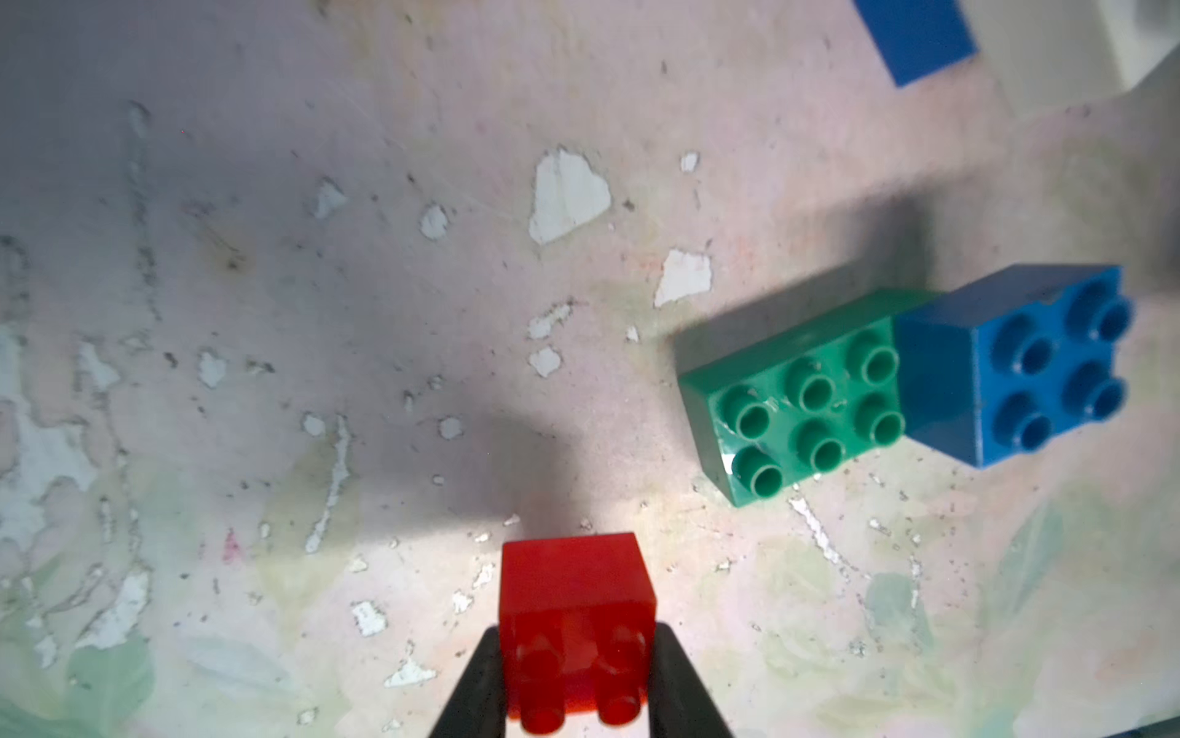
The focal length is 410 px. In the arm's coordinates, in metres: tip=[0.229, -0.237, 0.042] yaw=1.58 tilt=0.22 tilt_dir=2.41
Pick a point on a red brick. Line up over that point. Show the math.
Red brick: at (575, 595)
Going straight down, the gripper lands at: (577, 630)
Offset right in the picture ≈ -0.002 m
Offset up in the picture ≈ 0.014 m
Picture right, in the arm's axes = (cos(yaw), sin(yaw)) = (cos(1.58), sin(1.58)) = (-0.009, 1.000)
Picture up, in the arm's axes = (-sin(yaw), cos(yaw)) = (-1.000, -0.009)
Move = offset right * picture right + offset up * picture up = -0.002 * (-0.009, 1.000) + 0.014 * (-1.000, -0.009) = (-0.014, -0.002) m
New position = tip + move = (0.229, -0.237) + (-0.014, -0.002) = (0.215, -0.239) m
Length of the move = sqrt((-0.014)^2 + (-0.002)^2) = 0.014 m
Already lined up (within 0.02 m)? 0.014 < 0.02, so yes
